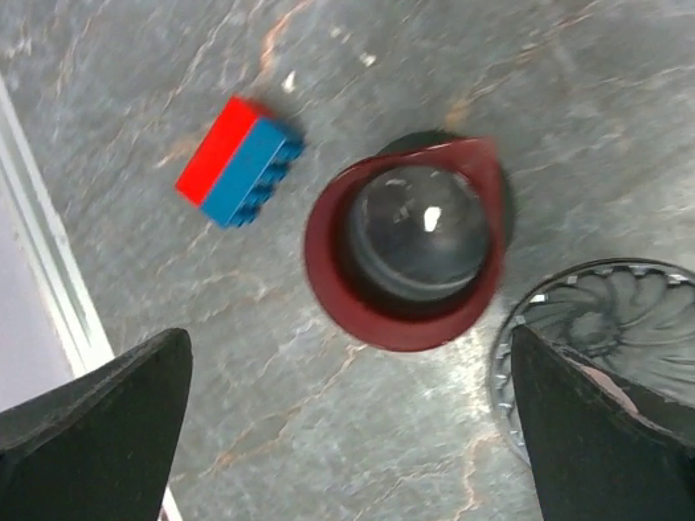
(1) Report the depth difference of the surface at (58,24) with respect to the surface at (617,57). Round it.
Solution: around 7 cm
(2) Looking at this photo, what's the depth of the surface at (342,201)? Round it.
Solution: around 22 cm
(3) depth from camera for the surface at (131,163)
Round it.
Solution: around 36 cm
(4) Depth to the surface at (356,390), please. Round it.
Solution: around 36 cm
(5) What's the length of the vector from the surface at (131,163) to the surface at (429,156)? Round it.
Solution: around 23 cm
